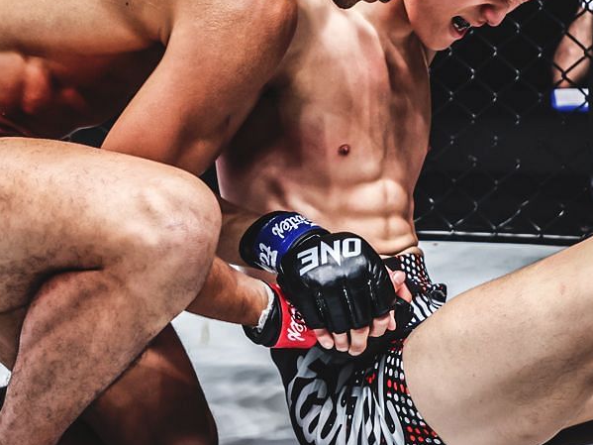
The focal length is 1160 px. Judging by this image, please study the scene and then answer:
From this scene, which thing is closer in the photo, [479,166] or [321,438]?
[321,438]

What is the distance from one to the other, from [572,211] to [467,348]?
178cm

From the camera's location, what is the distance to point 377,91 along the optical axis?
162cm

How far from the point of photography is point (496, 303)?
115 centimetres

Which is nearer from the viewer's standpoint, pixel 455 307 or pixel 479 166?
pixel 455 307

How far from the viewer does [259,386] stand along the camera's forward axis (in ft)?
5.86

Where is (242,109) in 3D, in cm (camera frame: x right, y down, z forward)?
(-6, -12, 120)

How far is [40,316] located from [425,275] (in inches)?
25.1

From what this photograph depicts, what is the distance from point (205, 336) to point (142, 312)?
84 cm

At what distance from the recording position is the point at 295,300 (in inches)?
48.8

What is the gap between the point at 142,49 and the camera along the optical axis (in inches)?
48.5

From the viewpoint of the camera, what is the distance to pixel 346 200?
1584 millimetres

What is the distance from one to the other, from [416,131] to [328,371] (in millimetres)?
421

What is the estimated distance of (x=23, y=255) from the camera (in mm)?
1159

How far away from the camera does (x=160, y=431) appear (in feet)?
4.64

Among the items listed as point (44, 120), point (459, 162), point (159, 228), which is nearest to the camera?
point (159, 228)

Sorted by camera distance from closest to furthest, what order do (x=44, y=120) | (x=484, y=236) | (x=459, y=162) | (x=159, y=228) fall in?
(x=159, y=228), (x=44, y=120), (x=484, y=236), (x=459, y=162)

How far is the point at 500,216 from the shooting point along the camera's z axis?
9.37 feet

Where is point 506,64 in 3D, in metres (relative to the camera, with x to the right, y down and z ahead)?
(0.54, -0.40, 3.00)

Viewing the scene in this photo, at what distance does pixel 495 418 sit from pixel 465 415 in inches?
1.3

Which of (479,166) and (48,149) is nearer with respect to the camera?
(48,149)

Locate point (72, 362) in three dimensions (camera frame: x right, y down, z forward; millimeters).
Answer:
(-223, 139, 1158)

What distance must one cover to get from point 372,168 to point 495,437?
481 mm
